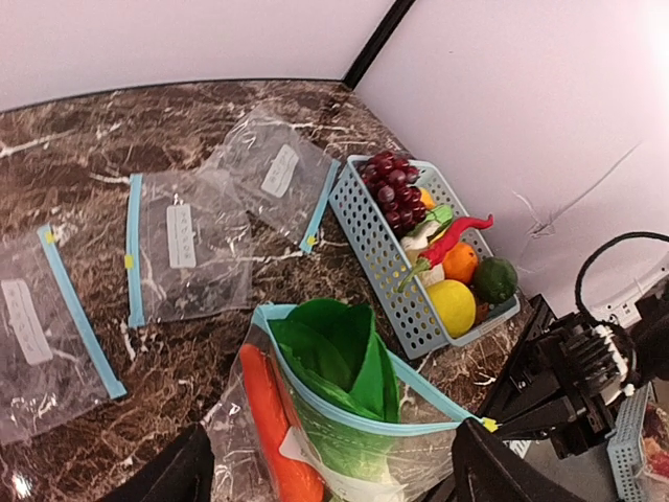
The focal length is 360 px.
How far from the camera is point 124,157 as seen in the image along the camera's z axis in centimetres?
40.8

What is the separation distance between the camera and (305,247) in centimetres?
46.2

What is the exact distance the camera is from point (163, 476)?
6.4 cm

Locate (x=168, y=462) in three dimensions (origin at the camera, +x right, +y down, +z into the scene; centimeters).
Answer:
(-3.7, 4.9, 6.9)

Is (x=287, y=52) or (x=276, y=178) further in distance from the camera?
(x=287, y=52)

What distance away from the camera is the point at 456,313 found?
1.313 feet

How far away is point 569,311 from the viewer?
0.695 meters

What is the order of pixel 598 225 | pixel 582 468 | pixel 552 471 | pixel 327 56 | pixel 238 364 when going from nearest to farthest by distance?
1. pixel 238 364
2. pixel 552 471
3. pixel 582 468
4. pixel 598 225
5. pixel 327 56

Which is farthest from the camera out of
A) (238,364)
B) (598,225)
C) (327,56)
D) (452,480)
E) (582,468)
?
(327,56)

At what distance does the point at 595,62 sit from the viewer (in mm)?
497

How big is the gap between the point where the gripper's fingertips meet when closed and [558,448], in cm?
25.6

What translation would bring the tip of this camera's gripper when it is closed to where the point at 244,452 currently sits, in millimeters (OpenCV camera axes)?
(-79, 133, 203)

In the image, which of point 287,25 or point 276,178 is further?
point 287,25

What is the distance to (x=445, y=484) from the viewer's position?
36.2cm

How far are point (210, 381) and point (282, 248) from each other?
7.63 inches

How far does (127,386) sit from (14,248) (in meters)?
0.191

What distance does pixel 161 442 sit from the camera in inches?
10.41

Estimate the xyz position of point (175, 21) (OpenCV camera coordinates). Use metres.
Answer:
(-0.238, -0.366, 0.452)

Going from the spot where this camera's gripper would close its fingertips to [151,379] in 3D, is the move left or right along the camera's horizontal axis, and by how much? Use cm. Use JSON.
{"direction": "left", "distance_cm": 16.4}

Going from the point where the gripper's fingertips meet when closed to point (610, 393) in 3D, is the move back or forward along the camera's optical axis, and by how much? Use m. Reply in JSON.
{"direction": "forward", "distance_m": 0.108}

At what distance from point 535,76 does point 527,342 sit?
0.536 meters

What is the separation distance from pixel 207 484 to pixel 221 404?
24.6 cm

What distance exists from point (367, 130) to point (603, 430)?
0.692 metres

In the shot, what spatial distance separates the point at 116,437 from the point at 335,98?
0.750 m

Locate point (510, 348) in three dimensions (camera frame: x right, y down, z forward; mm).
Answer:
(332, 172, 570)

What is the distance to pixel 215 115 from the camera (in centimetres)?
53.6

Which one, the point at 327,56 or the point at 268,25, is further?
the point at 327,56
